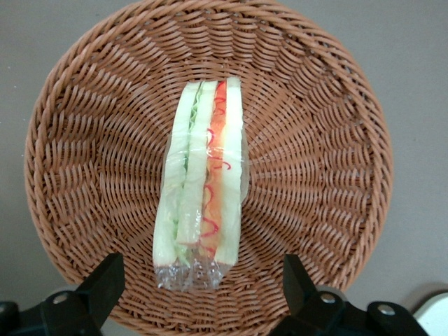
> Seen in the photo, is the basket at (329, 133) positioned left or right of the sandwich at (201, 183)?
right
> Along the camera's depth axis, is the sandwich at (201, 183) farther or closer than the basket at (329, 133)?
closer
